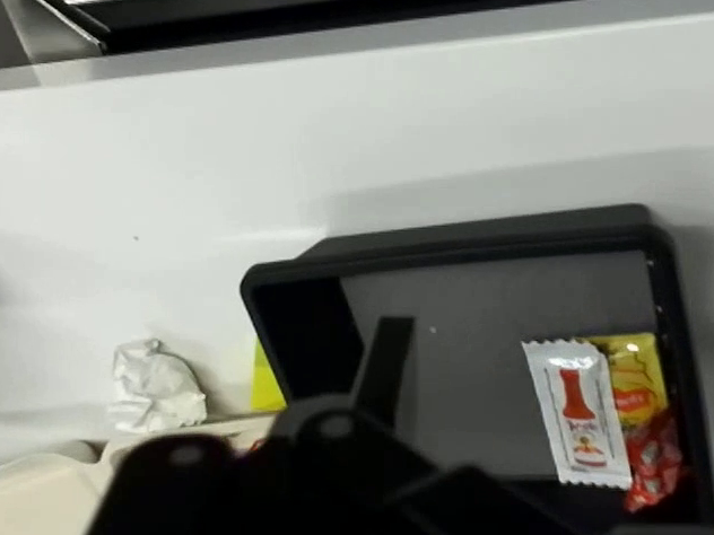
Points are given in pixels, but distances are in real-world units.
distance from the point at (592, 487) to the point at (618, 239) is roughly 156 millimeters
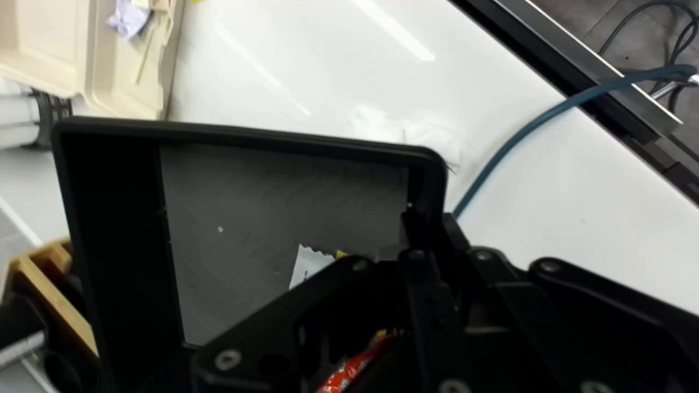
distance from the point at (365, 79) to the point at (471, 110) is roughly 116 millimeters
